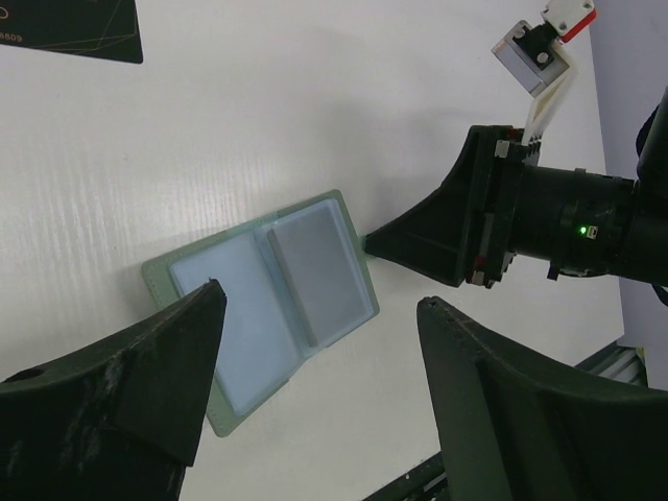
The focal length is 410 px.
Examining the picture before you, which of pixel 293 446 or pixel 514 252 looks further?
pixel 293 446

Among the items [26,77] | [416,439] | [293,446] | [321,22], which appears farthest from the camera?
[416,439]

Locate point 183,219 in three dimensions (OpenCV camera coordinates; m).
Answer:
(-0.091, -0.021, 0.242)

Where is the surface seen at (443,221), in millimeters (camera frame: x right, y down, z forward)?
(70, -22, 267)

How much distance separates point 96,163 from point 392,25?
0.277 m

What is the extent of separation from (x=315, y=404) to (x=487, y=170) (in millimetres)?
193

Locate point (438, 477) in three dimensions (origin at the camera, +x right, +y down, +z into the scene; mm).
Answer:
(92, 200, 365)

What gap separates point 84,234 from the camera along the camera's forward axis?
0.692 ft

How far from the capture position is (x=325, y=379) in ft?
0.968

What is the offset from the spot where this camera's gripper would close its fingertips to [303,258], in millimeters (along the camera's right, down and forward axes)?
(-16, -17, 130)

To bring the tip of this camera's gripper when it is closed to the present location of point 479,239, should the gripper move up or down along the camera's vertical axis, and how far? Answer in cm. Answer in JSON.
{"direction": "up", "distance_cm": 2.9}

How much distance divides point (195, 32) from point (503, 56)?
0.187 metres

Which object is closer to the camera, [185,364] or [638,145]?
[185,364]

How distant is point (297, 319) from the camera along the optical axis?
0.899ft

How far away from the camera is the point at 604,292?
0.597 meters

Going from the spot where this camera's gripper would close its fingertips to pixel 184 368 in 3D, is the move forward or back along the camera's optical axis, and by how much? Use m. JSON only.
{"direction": "back", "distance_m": 0.038}

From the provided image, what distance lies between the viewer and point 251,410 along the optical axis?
0.237 metres

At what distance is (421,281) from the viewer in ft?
1.186

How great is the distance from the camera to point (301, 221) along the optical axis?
28.1 centimetres

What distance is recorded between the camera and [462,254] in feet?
0.832

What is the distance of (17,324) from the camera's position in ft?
0.631

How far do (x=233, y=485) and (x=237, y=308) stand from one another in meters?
0.111

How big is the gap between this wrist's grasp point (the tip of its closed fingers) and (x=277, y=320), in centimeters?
11.8

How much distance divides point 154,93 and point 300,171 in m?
0.104

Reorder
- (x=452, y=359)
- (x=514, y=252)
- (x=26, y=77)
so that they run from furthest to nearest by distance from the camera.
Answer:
(x=514, y=252)
(x=26, y=77)
(x=452, y=359)

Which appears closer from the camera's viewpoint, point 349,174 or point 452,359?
point 452,359

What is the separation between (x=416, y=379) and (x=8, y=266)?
0.294m
